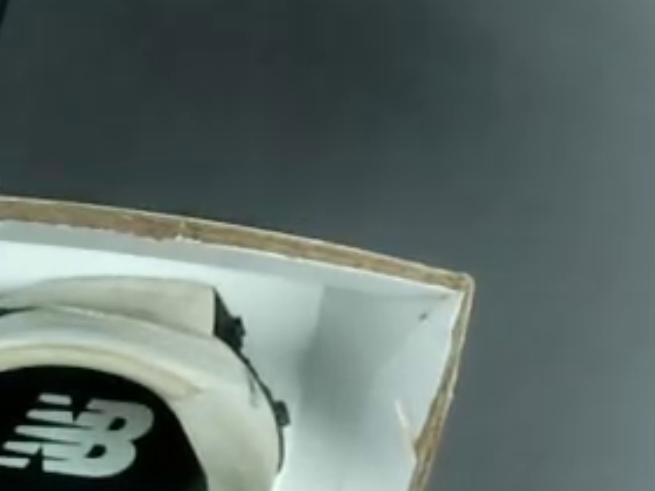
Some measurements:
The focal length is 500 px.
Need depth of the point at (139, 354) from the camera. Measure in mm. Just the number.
118
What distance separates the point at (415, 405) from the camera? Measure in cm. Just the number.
14.6
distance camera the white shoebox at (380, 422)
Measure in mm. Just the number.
162
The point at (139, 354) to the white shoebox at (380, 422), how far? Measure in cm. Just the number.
8.7
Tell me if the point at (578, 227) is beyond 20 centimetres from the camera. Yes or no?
Yes.
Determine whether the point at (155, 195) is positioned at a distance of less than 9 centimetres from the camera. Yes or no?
No.
